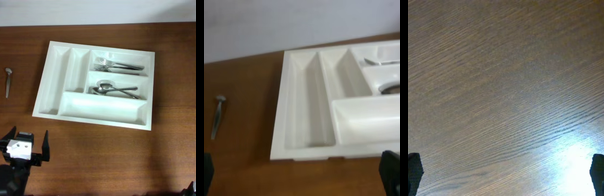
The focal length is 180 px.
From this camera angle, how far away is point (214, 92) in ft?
1.46

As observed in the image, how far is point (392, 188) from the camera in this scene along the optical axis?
0.278 ft

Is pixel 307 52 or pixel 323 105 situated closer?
pixel 323 105

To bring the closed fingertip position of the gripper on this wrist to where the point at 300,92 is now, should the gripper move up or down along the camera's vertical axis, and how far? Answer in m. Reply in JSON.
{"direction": "up", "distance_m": 0.047}

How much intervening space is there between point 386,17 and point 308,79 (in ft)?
1.25

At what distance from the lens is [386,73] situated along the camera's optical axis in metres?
0.40

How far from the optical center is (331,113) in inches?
11.27

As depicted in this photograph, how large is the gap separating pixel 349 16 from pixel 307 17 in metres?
0.14

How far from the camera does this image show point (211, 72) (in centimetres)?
52.8

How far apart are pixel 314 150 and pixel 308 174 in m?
0.05

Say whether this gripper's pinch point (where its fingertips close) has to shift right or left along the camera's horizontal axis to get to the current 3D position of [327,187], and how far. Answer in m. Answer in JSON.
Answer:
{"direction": "right", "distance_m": 0.039}

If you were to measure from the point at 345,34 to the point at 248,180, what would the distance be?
21.34 inches

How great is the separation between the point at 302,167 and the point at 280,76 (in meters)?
0.27

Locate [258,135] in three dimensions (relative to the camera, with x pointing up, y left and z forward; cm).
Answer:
(-7.0, 8.2, 32.8)

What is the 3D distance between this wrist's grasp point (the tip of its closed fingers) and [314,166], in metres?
0.19

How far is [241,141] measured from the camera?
12.66 inches

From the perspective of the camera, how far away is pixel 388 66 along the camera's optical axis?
38.9 cm

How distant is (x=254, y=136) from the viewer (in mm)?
327

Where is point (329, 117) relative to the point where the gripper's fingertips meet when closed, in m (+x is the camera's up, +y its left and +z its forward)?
(0.001, -0.048, 0.197)

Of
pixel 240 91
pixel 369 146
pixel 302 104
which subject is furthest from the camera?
pixel 240 91

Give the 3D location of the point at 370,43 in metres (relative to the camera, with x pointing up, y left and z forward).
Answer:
(0.143, -0.182, 0.470)

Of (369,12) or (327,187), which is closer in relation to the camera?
(327,187)

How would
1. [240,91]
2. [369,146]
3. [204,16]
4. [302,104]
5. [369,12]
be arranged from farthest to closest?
[369,12]
[204,16]
[240,91]
[302,104]
[369,146]

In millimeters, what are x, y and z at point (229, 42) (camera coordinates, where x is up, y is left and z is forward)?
(178, 233, 558)

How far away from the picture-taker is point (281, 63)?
0.53m

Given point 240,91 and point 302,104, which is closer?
point 302,104

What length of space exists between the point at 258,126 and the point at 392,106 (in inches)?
9.94
